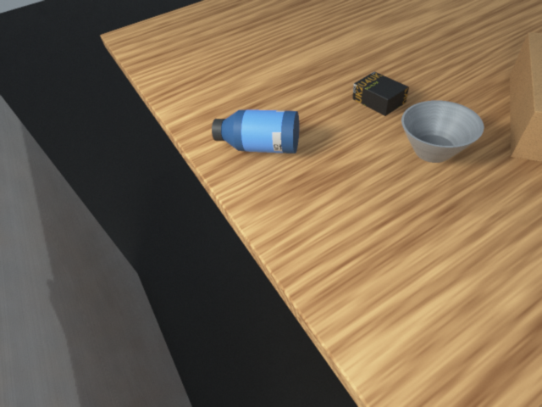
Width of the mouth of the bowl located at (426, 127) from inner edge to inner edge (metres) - 0.085 m
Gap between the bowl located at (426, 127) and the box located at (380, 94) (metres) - 0.049 m
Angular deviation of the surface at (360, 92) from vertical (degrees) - 0°
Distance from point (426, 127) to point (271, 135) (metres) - 0.201 m
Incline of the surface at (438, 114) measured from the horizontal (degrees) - 63°
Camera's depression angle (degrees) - 49°
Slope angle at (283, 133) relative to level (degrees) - 55°
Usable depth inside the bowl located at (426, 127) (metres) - 0.037 m
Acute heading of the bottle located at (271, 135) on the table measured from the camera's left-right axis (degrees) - 11°
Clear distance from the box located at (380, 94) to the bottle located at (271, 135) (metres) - 0.113 m
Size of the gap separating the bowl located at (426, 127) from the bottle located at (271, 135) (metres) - 0.128 m
